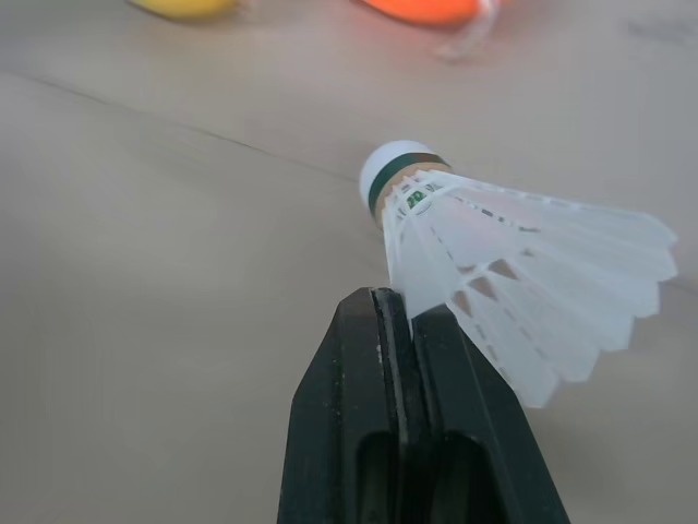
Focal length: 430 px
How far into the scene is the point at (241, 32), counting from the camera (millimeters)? Close to 221 millimeters.
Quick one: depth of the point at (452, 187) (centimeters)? Around 12.8 centimeters.
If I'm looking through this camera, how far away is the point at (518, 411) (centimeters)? 6.0 centimeters from the camera.
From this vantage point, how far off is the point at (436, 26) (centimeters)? Its depth is about 20.5 centimeters.
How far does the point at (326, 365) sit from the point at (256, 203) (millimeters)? Somewhere around 98 millimeters.
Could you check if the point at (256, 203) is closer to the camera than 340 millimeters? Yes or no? Yes.
